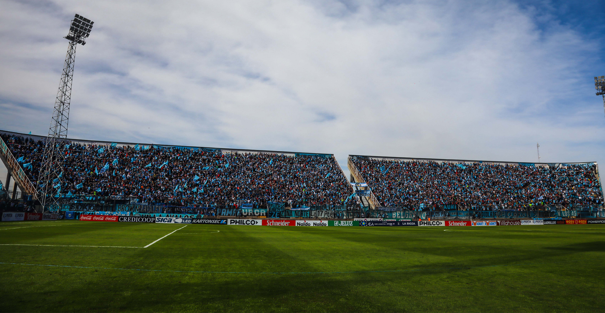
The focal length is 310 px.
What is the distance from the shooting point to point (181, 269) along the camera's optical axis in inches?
396

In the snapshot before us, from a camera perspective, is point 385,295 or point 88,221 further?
point 88,221

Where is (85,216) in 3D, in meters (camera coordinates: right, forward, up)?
(-26.43, 37.34, -7.36)

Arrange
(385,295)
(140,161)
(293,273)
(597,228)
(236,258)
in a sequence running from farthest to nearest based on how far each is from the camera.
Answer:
(140,161) > (597,228) > (236,258) > (293,273) > (385,295)

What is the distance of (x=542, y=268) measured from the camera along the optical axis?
1121cm

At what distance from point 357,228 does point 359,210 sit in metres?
9.25

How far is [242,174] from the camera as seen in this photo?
56344 millimetres

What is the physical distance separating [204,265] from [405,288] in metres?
6.77

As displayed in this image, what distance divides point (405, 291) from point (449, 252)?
25.9ft

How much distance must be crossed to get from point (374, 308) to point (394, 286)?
81.6 inches

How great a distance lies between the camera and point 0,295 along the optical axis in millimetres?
6949

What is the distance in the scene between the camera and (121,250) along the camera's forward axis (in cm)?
1323

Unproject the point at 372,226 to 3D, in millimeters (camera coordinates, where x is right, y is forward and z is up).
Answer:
(9052, 39812, -9052)

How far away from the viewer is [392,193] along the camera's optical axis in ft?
189

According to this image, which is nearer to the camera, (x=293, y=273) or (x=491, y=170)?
(x=293, y=273)

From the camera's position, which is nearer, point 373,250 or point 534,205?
point 373,250

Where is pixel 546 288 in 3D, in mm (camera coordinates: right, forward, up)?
(6961, 8758, -3774)

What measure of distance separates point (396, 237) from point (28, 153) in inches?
2169

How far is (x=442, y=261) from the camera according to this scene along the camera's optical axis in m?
12.6

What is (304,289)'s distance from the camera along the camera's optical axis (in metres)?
8.32

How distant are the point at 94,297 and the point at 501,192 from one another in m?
69.7

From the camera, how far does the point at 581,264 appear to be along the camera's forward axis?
11.9 m

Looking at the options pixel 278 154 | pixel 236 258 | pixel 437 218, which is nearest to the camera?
pixel 236 258
